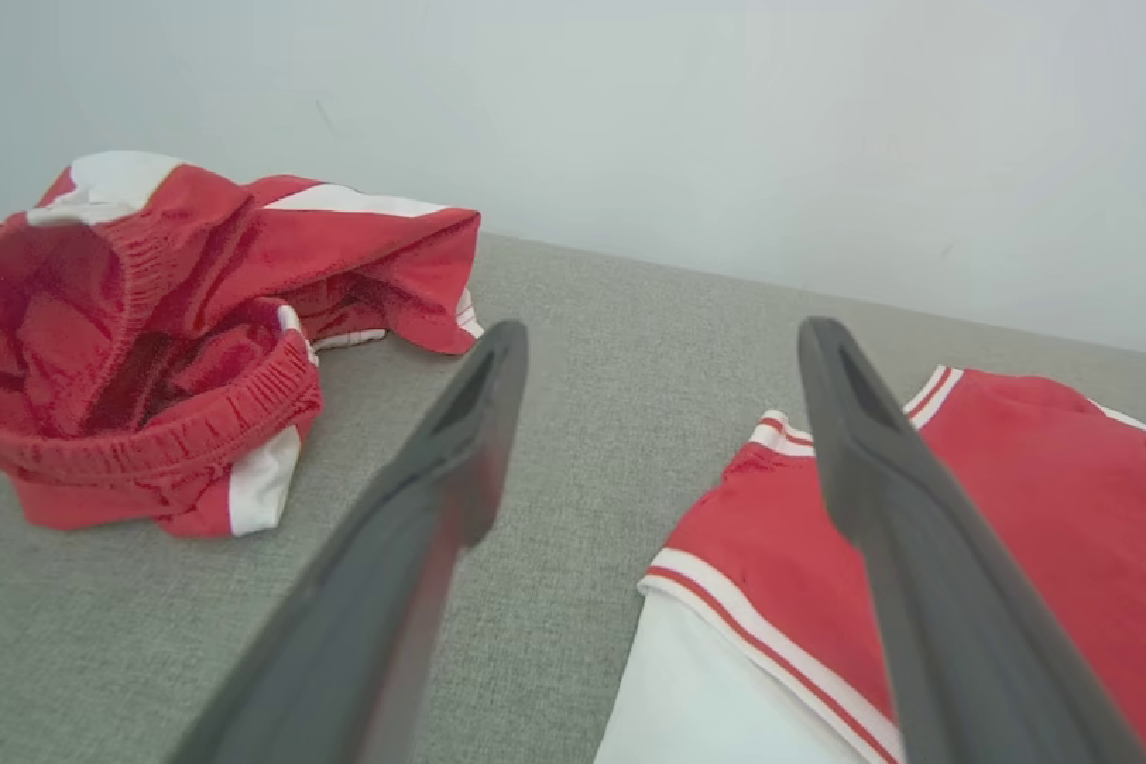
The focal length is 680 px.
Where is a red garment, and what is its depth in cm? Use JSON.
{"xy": [124, 315], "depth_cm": 20.9}
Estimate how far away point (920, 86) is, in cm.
57.0
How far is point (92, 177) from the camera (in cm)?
22.2
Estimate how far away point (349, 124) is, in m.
0.600
